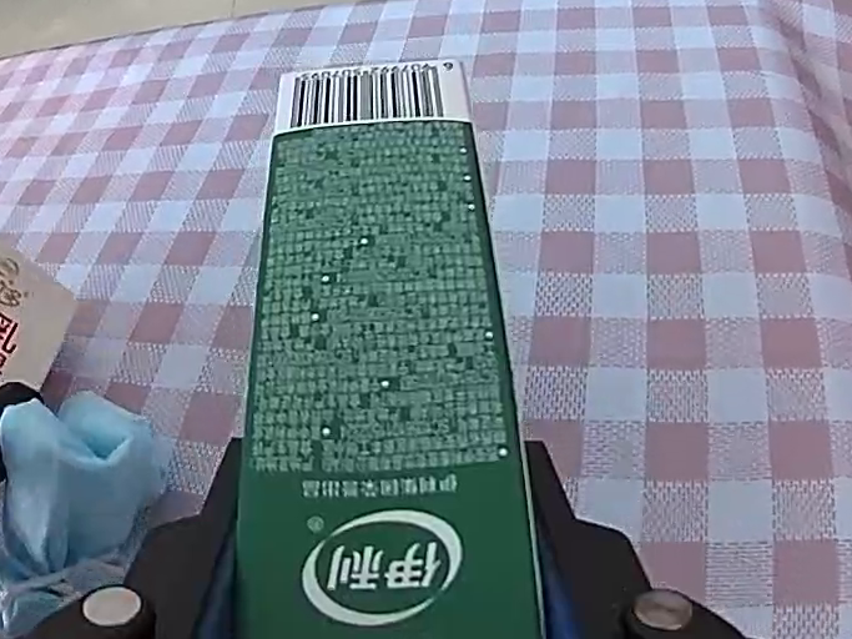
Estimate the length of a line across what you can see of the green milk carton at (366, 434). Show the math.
Real span ≈ 3.6 cm
Opposite edges: (246, 436), (518, 432)
Span in pixels = √((518 - 246)² + (436 - 432)²) = 272 px
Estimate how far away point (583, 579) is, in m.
0.083
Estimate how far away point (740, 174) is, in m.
0.204
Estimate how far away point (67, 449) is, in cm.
14.8
